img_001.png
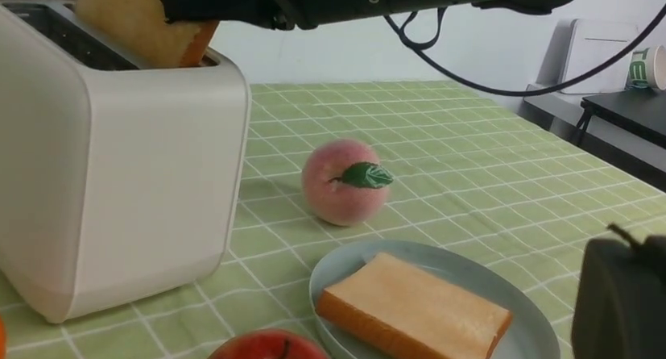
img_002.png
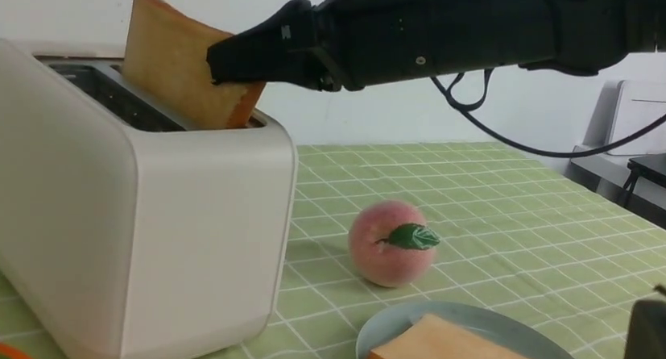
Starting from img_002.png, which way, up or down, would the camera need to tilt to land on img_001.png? down
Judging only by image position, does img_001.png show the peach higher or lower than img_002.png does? higher
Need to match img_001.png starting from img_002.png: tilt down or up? down
